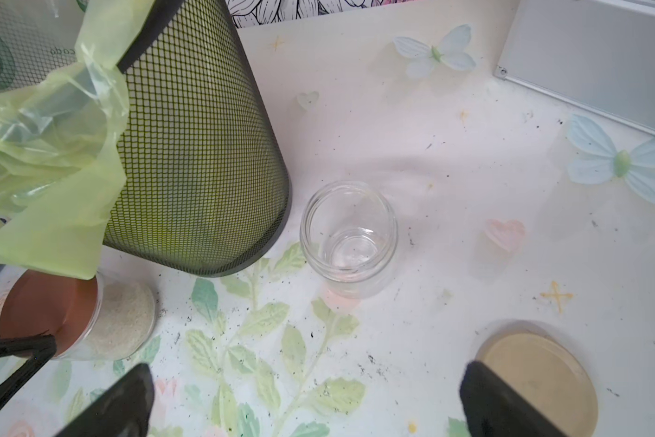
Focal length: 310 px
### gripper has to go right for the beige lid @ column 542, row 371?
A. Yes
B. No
A

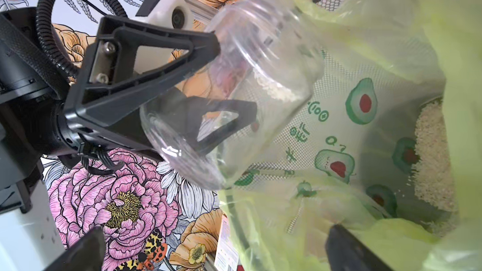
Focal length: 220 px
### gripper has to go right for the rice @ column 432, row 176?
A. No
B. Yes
B

